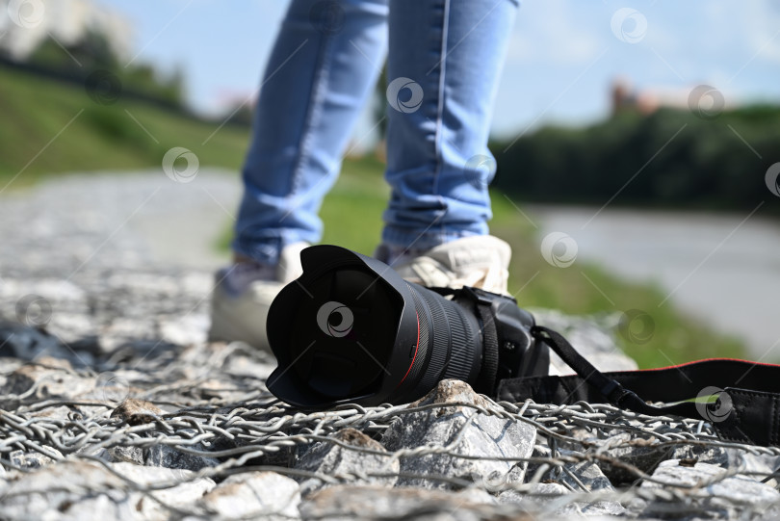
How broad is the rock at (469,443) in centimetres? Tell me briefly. roughly 9 cm
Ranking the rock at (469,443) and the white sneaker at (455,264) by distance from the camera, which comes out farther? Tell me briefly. The white sneaker sits farther back.
